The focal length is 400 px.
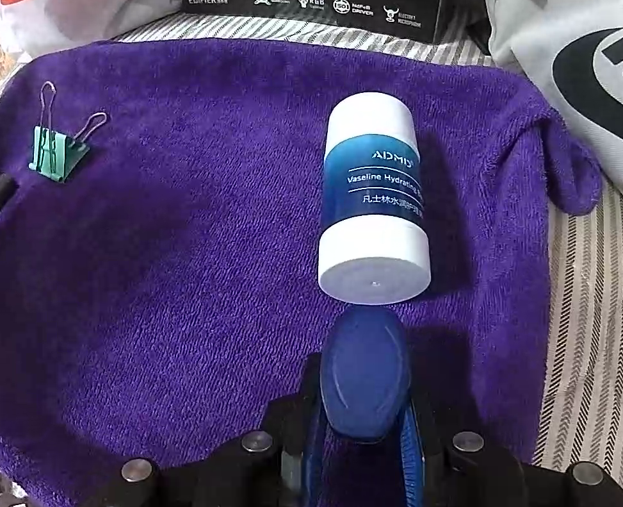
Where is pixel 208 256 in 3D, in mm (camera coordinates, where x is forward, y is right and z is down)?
(152, -41, 1)

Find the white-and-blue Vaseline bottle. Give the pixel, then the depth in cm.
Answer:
(374, 196), 11.7 cm

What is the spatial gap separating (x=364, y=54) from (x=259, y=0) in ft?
0.48

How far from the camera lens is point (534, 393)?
0.09 metres

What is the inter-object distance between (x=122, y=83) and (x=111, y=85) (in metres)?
0.01

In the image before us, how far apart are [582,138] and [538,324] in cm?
11.8

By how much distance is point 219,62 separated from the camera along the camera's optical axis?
0.601 feet

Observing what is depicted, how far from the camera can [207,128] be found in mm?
190

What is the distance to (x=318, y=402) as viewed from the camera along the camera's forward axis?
0.305 feet

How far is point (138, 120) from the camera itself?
20.1 cm

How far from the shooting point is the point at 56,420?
0.405 feet

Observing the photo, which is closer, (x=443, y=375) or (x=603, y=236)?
(x=443, y=375)

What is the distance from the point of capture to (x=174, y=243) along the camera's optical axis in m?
0.16

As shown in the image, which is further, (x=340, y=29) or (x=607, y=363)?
(x=340, y=29)

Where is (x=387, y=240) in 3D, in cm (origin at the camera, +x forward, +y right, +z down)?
(10.9, 2.1, -0.4)

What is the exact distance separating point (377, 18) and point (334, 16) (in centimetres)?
3.1

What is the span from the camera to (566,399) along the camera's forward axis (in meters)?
0.12
